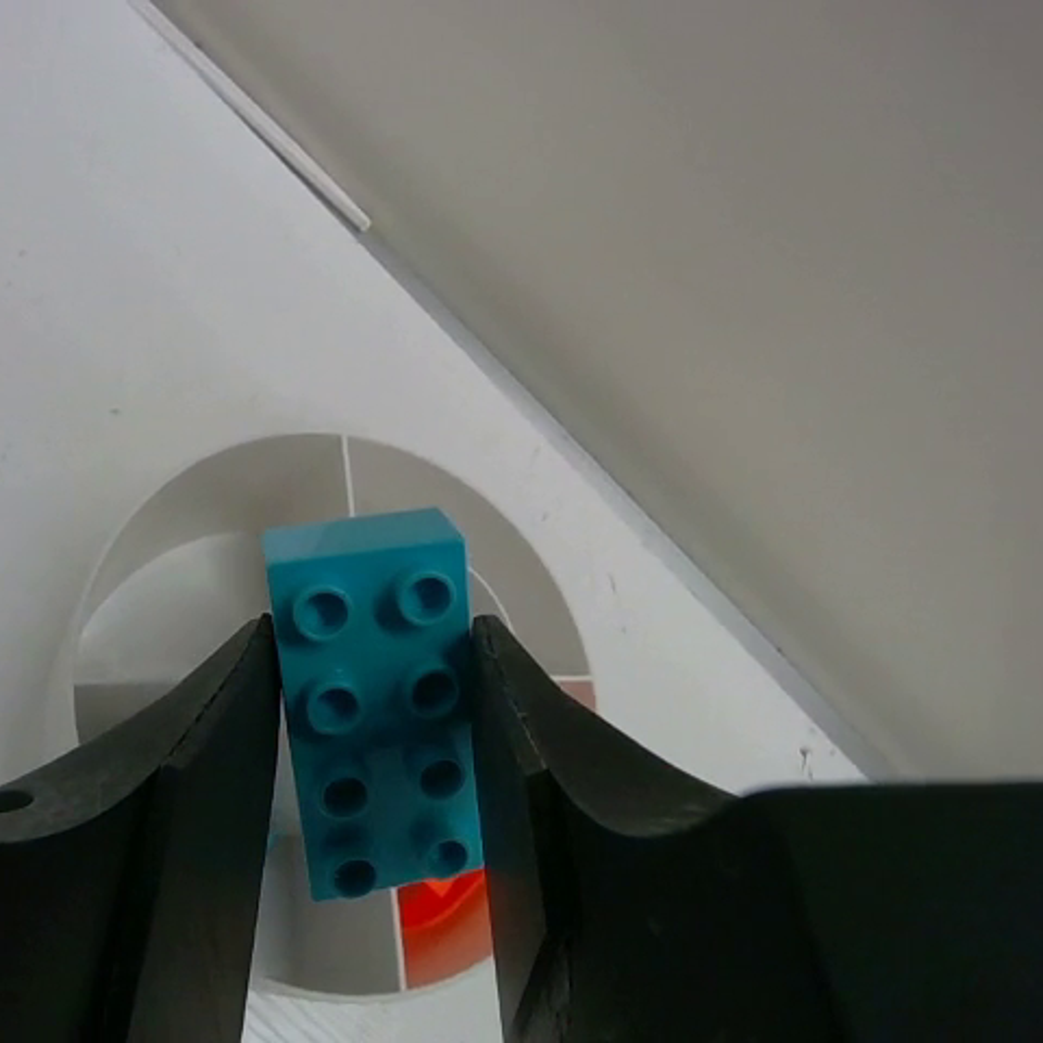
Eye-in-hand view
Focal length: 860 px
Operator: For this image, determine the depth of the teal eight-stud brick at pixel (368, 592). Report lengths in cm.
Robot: 12.9 cm
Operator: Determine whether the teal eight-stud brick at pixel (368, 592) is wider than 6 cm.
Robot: No
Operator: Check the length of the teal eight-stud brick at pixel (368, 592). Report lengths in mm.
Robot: 61 mm
